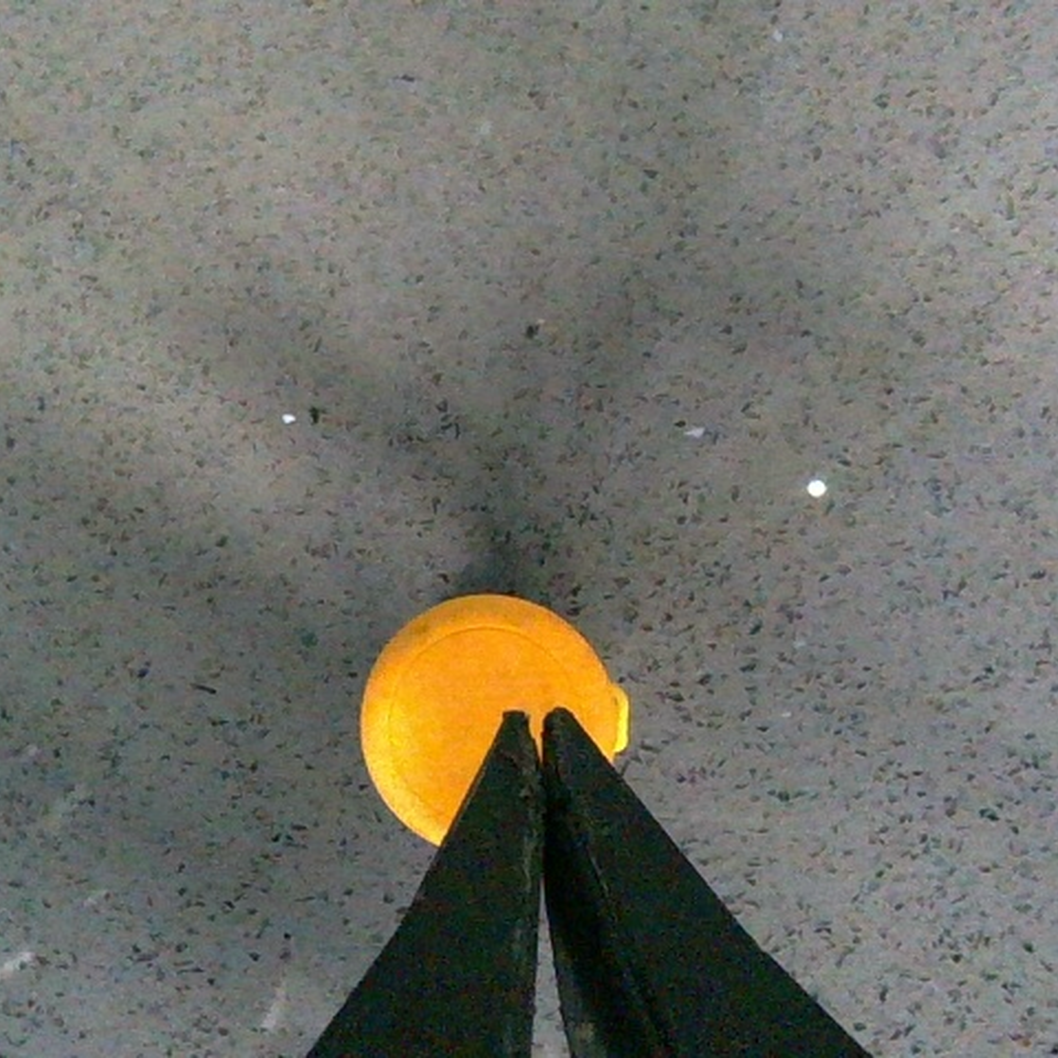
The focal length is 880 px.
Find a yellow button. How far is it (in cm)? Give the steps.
Position in the image: (474, 660)
Edge pixels: (367, 759), (591, 650)
Size in the image = √((591 - 367)² + (759 - 650)²) = 249 px
Physical size ≈ 3.5 cm
Distance from the camera = focal length × physical size / size in the image = 880 × 3.5 / 249 = 12.4 cm
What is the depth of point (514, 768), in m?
0.087
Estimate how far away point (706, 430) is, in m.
0.193
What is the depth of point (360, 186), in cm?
20.7
